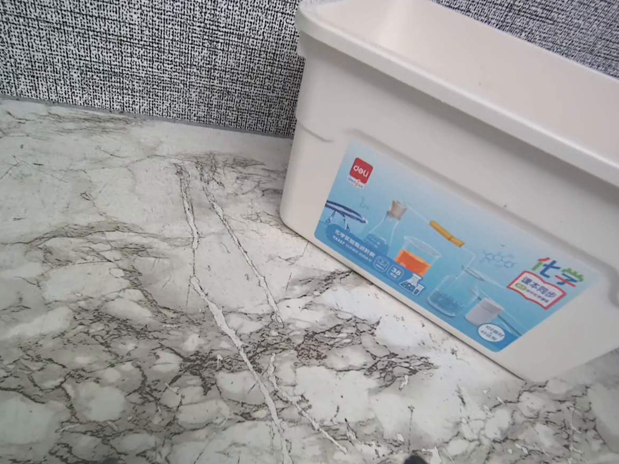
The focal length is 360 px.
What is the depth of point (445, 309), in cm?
30.1
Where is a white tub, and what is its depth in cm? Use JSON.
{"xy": [529, 161], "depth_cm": 20.7}
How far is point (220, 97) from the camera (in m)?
0.482
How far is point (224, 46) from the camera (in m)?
0.442
